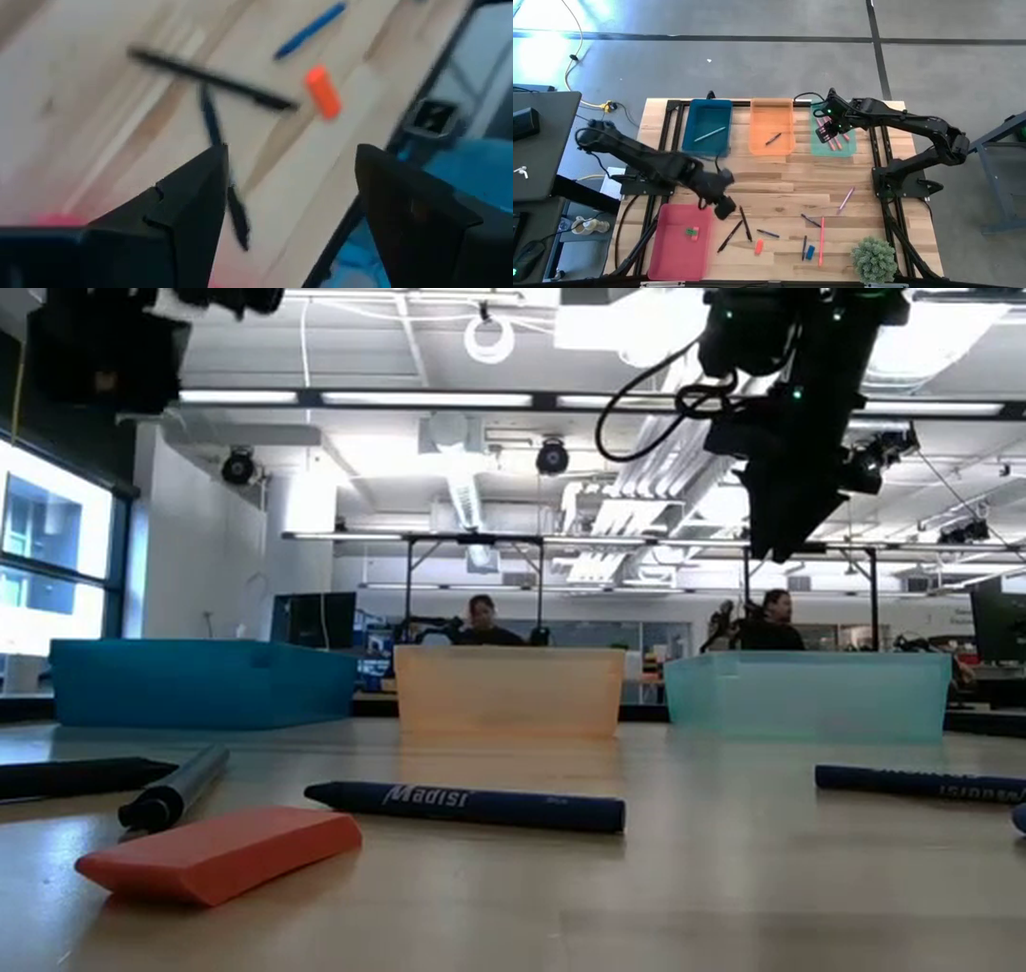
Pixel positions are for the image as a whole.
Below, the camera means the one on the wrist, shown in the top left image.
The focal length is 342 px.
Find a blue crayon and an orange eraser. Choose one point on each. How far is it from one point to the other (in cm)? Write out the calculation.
Blue crayon: pixel (309, 30), depth ≈ 29.8 cm
Orange eraser: pixel (323, 91), depth ≈ 31.1 cm
Gap across the image ≈ 5.5 cm
Depth gap = 31.1 − 29.8 = 1.3 cm
Distance = √(gap across the image² + depth gap²) = √(5.5² + 1.3²) = 5.7 cm
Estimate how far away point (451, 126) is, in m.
0.341
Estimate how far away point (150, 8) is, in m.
0.232
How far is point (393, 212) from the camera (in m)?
0.082
